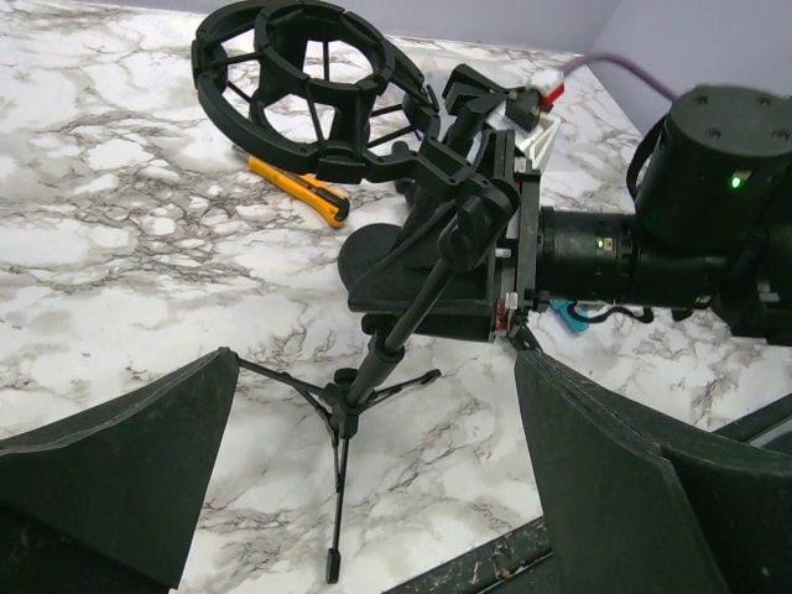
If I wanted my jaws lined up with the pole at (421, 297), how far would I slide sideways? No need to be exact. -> 2 cm to the right
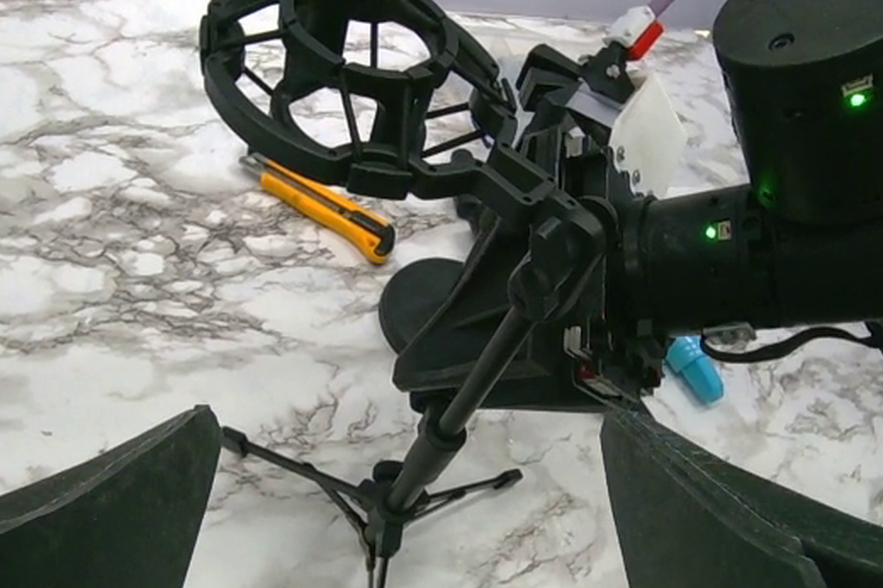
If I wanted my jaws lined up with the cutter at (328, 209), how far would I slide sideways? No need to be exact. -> 9 cm to the left
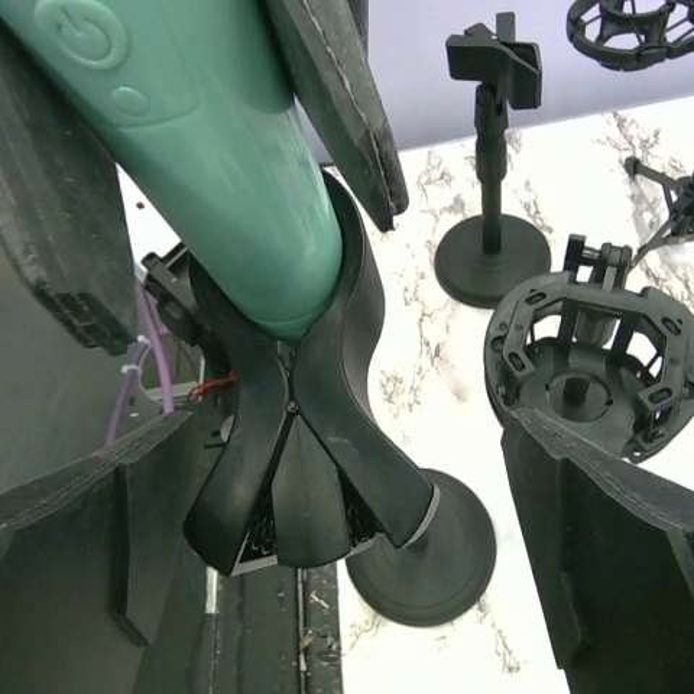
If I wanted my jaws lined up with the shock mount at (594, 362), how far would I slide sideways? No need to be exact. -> 13 cm to the right
